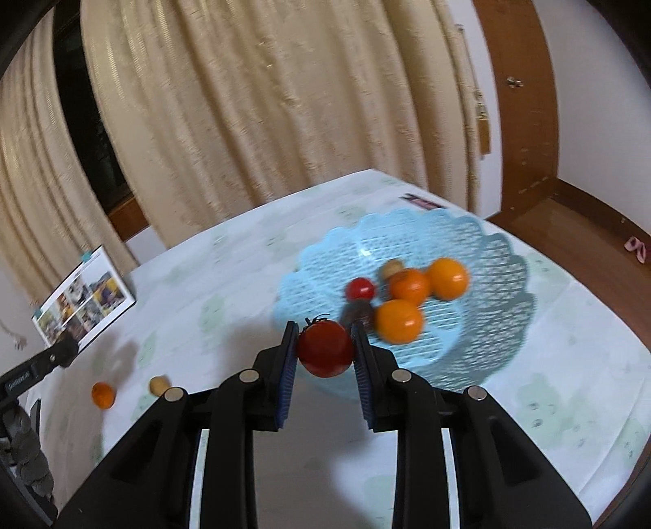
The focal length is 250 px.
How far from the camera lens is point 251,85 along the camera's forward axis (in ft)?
1.859

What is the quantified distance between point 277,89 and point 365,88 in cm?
26.5

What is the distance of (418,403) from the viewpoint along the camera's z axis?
0.061 m

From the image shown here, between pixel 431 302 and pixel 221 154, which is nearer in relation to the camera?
pixel 431 302

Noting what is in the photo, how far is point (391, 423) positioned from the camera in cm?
6.4

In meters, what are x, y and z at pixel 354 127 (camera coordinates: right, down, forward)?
(0.101, -0.449, 0.715)

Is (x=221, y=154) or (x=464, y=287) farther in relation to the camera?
(x=221, y=154)

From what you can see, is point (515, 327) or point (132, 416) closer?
point (515, 327)

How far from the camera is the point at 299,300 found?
0.742 feet

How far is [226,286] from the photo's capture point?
353mm

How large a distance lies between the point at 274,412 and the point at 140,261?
3.081ft

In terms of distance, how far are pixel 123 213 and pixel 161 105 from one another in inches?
15.54

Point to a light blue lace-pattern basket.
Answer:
(480, 244)

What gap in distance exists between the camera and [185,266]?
0.447 metres

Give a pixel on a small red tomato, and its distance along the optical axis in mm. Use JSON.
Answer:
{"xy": [360, 288], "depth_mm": 236}

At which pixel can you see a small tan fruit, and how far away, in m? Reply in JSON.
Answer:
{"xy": [159, 385], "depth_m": 0.211}

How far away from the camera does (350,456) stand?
5.47 inches

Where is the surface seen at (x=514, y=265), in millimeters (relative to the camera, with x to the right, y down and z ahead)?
(160, -1, 164)

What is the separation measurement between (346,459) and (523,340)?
0.141 meters

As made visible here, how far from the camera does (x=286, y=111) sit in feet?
1.884
